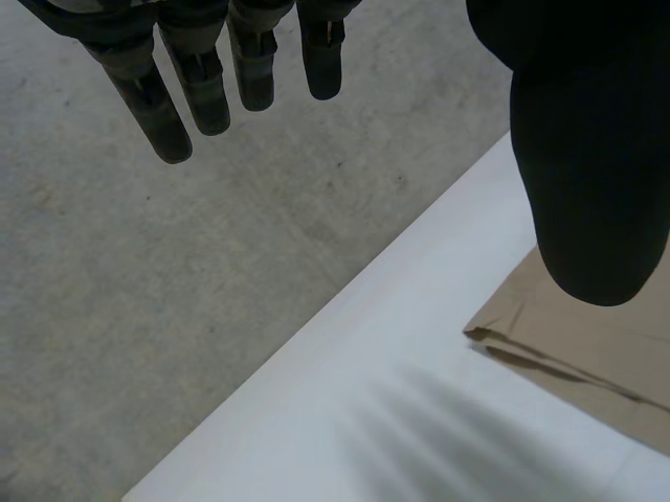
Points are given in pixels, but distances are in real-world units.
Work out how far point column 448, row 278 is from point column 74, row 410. about 56.8 cm
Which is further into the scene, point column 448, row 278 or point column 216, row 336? point column 216, row 336
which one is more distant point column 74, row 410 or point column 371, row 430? point column 74, row 410
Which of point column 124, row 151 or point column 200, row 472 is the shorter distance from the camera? point column 200, row 472
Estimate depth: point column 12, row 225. about 57.2 cm
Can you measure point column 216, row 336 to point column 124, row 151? about 31.8 cm
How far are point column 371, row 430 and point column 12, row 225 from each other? about 56.9 cm
